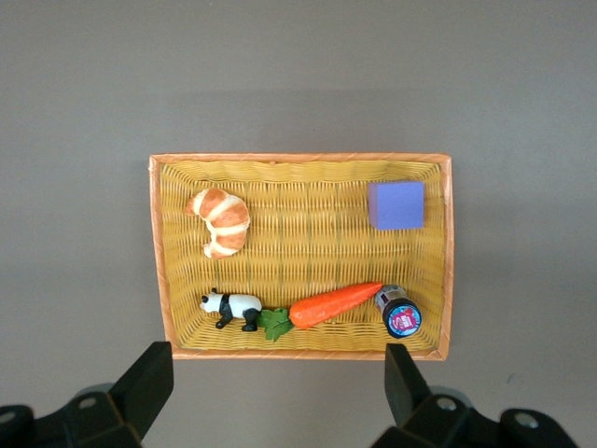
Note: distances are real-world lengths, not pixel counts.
Q1. What's the as-the-crow-flies distance from pixel (417,254) to pixel (365,375)? Tell me briefly.
A1. ~21.2 cm

Q2. Give the pixel coordinates of an orange-yellow tray. Not visible? Then just say 'skip'.
A2. (166,281)

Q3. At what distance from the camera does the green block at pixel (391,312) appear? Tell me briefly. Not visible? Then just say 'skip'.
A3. skip

